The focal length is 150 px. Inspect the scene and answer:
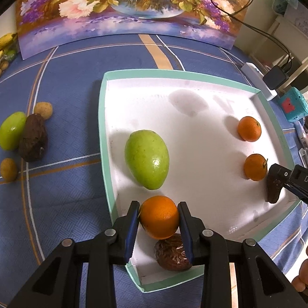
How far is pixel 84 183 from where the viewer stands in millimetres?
131

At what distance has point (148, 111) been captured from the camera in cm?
17.3

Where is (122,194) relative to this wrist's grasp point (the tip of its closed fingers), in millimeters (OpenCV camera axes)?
(-32, -8, 5)

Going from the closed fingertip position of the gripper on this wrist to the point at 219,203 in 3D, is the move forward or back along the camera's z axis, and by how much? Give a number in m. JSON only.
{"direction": "forward", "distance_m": 0.021}

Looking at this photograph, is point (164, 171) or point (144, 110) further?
point (144, 110)

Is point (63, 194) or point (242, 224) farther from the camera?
point (242, 224)

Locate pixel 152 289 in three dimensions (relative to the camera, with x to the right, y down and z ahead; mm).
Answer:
(-2, 109, 80)

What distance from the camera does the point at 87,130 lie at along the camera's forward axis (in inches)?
5.95

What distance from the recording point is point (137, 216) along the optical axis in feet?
0.328

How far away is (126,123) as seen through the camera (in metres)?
0.161

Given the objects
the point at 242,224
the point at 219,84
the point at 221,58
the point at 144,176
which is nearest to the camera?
the point at 144,176

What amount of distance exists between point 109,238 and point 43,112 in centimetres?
16.0

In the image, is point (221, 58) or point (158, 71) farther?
point (221, 58)

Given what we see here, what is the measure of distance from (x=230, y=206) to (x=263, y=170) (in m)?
0.064

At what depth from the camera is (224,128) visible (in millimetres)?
190

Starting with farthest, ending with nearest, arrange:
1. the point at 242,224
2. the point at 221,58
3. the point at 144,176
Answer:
the point at 221,58, the point at 242,224, the point at 144,176

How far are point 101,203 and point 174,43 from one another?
34.5cm

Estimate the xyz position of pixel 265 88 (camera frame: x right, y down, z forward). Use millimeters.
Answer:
(279, -176, 260)

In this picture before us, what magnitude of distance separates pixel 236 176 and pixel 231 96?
0.149m

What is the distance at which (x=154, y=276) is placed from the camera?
0.341ft

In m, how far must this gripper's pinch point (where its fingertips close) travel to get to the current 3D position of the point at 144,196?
0.015

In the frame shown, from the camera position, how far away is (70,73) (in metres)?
0.176

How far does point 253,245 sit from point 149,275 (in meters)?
0.106

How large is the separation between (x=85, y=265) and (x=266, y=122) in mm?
362

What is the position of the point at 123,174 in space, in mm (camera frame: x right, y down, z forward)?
(-30, 20, 139)

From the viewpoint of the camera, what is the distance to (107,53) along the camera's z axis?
206 mm

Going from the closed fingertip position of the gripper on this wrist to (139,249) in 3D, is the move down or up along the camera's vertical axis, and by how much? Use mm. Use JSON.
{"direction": "down", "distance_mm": 44}
